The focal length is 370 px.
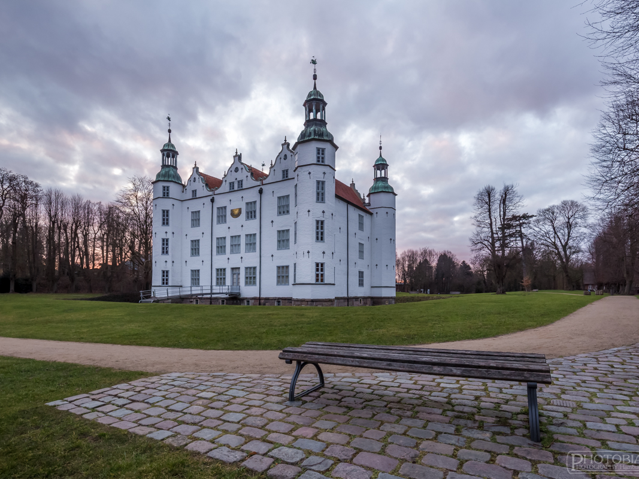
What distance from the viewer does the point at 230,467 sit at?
318 centimetres

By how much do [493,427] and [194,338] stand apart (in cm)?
960

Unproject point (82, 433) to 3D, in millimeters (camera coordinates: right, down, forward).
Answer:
(-2622, 2151, 4023)

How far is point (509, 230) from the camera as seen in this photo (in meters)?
40.0

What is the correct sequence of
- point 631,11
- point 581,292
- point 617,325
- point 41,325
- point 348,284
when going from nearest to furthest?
1. point 631,11
2. point 617,325
3. point 41,325
4. point 348,284
5. point 581,292

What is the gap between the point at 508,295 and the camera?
32.0m

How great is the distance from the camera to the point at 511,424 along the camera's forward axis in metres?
4.10

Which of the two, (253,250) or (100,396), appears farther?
(253,250)

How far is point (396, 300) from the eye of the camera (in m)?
39.1

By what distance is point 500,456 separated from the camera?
10.9 feet

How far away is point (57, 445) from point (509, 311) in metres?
17.4

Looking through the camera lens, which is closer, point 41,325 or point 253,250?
point 41,325

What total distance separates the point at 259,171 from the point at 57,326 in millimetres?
23625

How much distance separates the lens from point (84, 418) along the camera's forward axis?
14.7ft

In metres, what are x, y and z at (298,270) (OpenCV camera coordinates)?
(-1.62, 2.36, 28.00)

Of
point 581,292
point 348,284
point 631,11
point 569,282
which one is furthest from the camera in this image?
point 569,282

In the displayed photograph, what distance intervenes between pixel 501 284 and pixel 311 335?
33541mm

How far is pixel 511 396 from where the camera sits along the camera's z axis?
5.16 metres

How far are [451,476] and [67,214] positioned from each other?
57041 millimetres

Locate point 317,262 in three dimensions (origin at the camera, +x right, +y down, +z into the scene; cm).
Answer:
(-15, 175, 2786)

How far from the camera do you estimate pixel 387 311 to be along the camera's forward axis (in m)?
18.7

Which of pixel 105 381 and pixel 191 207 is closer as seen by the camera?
pixel 105 381

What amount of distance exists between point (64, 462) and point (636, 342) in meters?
12.6
